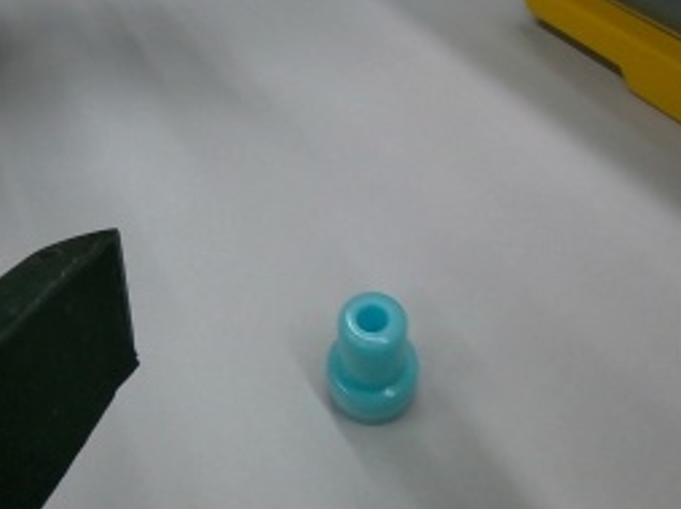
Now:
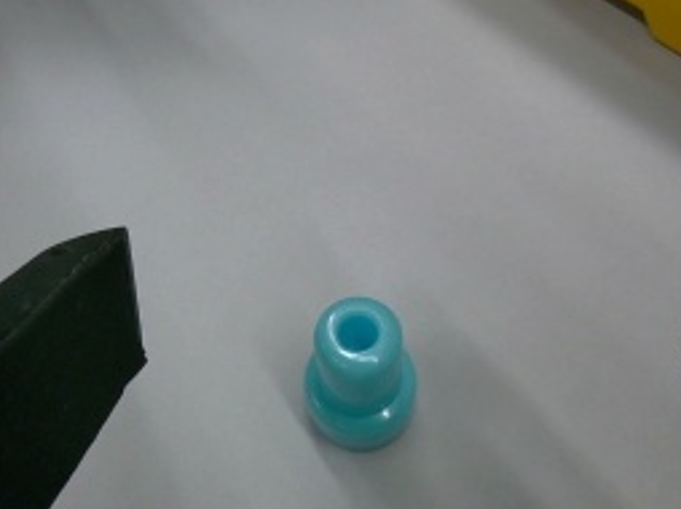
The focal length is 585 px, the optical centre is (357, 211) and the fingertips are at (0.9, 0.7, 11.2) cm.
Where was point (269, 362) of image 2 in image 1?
[297, 354]
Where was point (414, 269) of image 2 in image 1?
[418, 278]
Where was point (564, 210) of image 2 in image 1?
[549, 234]
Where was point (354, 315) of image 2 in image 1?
[368, 306]
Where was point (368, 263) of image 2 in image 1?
[379, 274]
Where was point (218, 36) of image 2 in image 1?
[251, 81]
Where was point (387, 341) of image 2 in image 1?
[395, 326]
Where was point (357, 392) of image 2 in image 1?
[370, 370]
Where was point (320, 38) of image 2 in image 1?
[339, 86]
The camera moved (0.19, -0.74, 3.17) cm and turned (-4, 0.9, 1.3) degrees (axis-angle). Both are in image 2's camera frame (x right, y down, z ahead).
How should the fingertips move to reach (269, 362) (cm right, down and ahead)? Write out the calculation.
Same point in image 1: (297, 354)
Lens distortion: small
Without the rotation = (297, 354) rotated by (4, -0.9, -1.3) degrees = (291, 313)
Shift in y = 313 - 362 = -49 px
Pixels from centre = 313 - 211 = 102 px
Depth = (focal length * move down - pixels from centre * move ahead) / shift = (585 * (-0.74) - 102 * 3.17) / (-49) = (-432.9 - 323.34) / (-49) = -756.24 / (-49) = 15.4 cm
Right of the camera = (x - centre x) * depth / focal length = (269 - 357) * 15.4 / 585 = -2.3 cm
Down from the camera = (y - centre y) * depth / focal length = (362 - 211) * 15.4 / 585 = 4.0 cm
Offset = (right, down, depth) - fingertips = (-2.3, 4.0, 15.4) - (0.9, 0.7, 11.2) = (-3.2, 3.3, 4.2) cm
Between the fingers? no
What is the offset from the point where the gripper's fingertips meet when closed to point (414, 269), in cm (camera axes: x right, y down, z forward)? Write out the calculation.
Same point in image 1: (418, 278)
Lens distortion: small
Without the rotation = (418, 278) rotated by (4, -0.9, -1.3) degrees = (409, 236)
Shift in y = 236 - 269 = -33 px
Pixels from centre = 236 - 211 = 25 px
Depth = (focal length * move down - pixels from centre * move ahead) / shift = (585 * (-0.74) - 25 * 3.17) / (-33) = (-432.9 - 79.25) / (-33) = -512.15 / (-33) = 15.5 cm
Right of the camera = (x - centre x) * depth / focal length = (414 - 357) * 15.5 / 585 = 1.5 cm
Down from the camera = (y - centre y) * depth / focal length = (269 - 211) * 15.5 / 585 = 1.5 cm
Offset = (right, down, depth) - fingertips = (1.5, 1.5, 15.5) - (0.9, 0.7, 11.2) = (0.6, 0.8, 4.3) cm
Between the fingers? no
